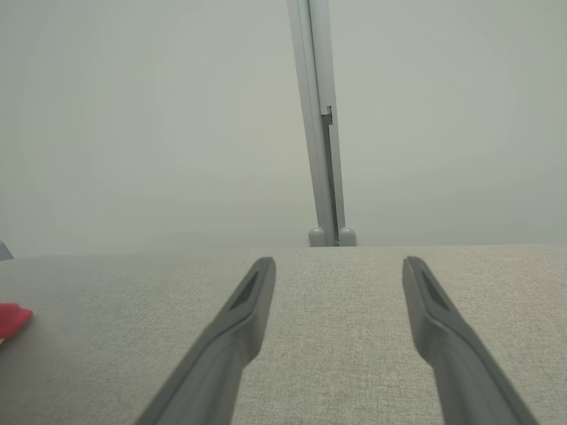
the point at (x=384, y=370) vs the point at (x=442, y=248), which is further away
A: the point at (x=442, y=248)
B: the point at (x=384, y=370)
A
the point at (x=282, y=338) vs the point at (x=367, y=84), which is further away
A: the point at (x=282, y=338)
B: the point at (x=367, y=84)
B
the point at (x=32, y=328) vs the point at (x=553, y=74), which is further away
A: the point at (x=553, y=74)
B: the point at (x=32, y=328)
A
Using depth, how far is the point at (x=367, y=84) from the point at (x=282, y=338)?
A: 100.4 cm
B: 50.4 cm
C: 12.7 cm
D: 25.3 cm
B
How far is the point at (x=485, y=315) from where the picture was taken?
A: 10.1 cm
B: 15.3 cm
C: 23.3 cm
C
